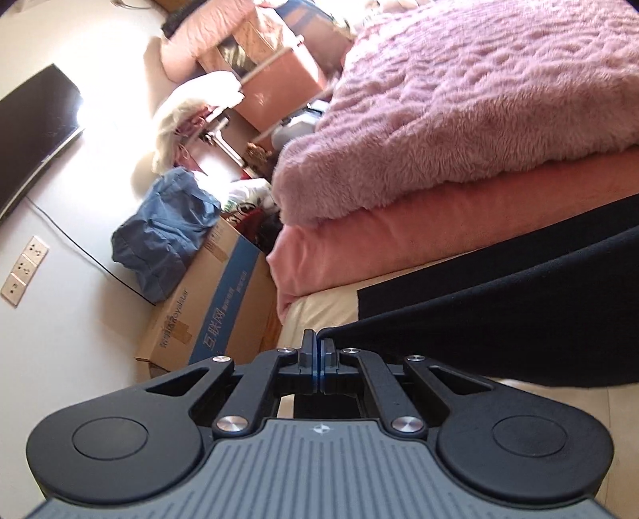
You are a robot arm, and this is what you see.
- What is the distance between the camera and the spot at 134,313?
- Maybe 0.929 m.
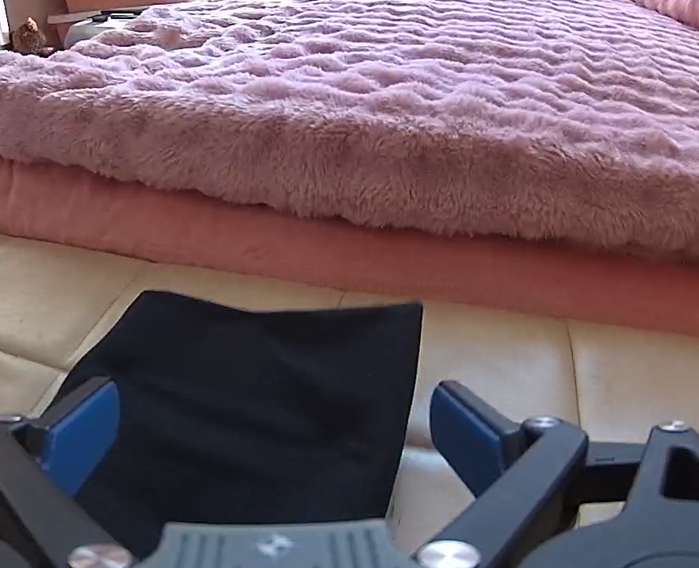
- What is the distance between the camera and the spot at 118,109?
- Maybe 0.564 m.
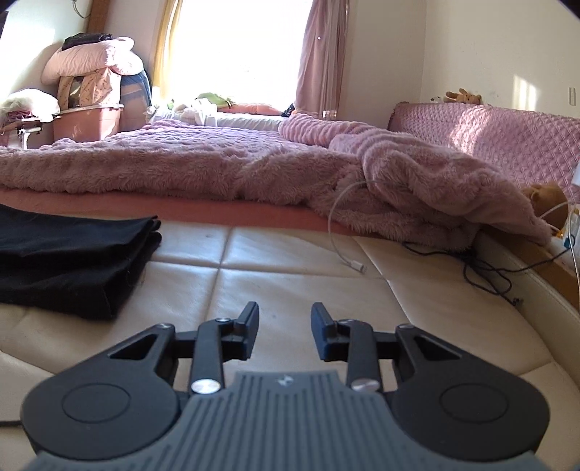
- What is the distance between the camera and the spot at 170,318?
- Maybe 0.209 m.
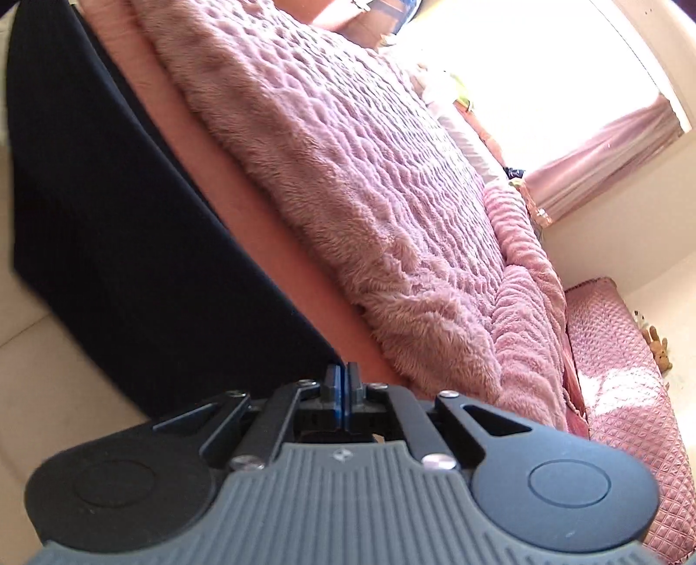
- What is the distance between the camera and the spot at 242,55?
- Maybe 0.401 m.
